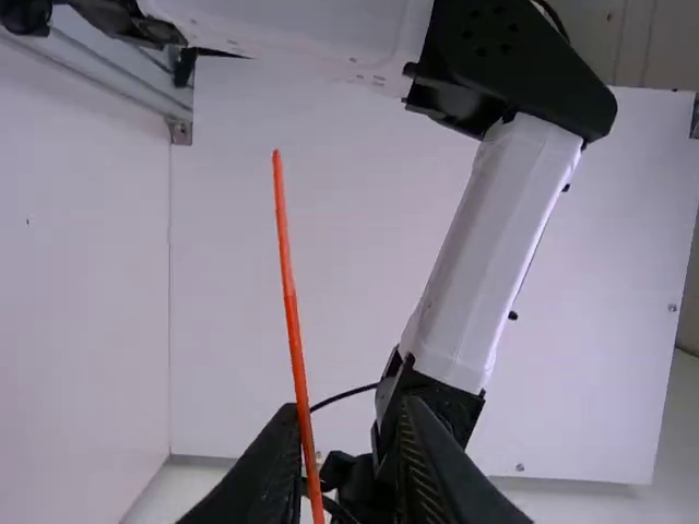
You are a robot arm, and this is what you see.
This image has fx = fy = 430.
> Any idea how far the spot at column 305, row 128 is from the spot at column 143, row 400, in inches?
21.6 in
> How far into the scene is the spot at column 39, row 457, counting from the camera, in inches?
19.0 in
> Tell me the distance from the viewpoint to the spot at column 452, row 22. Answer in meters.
0.249 m
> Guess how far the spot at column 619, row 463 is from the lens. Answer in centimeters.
86.8 cm
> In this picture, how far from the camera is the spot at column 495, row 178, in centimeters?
27.1 cm
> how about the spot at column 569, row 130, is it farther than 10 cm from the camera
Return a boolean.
True
